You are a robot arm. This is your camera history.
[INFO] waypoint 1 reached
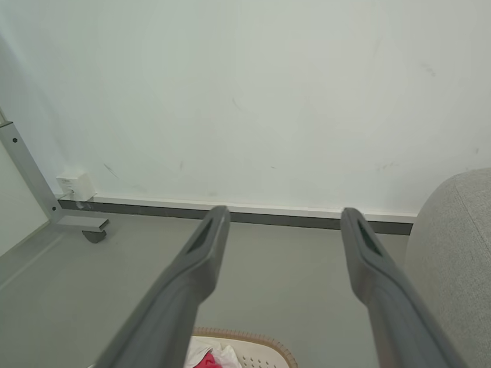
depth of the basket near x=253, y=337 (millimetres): 424
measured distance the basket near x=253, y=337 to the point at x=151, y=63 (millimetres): 658
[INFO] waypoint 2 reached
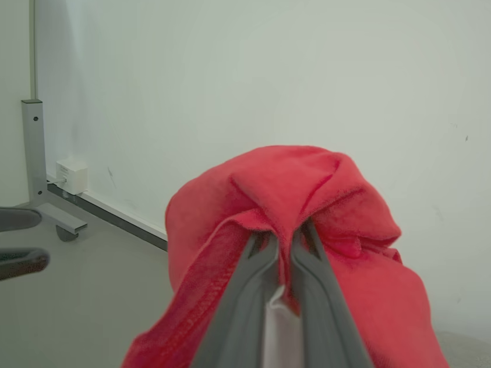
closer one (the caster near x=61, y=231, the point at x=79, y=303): point at x=79, y=303
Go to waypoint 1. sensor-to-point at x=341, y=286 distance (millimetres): 640
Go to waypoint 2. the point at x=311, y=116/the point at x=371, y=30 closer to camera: point at x=371, y=30
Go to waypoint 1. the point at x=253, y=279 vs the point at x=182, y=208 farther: point at x=182, y=208
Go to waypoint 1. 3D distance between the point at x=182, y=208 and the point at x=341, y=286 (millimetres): 553
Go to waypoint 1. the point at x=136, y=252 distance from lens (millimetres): 880
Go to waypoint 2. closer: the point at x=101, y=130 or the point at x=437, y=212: point at x=437, y=212
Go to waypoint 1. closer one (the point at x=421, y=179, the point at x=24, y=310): point at x=421, y=179
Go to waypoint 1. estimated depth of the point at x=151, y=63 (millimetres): 742
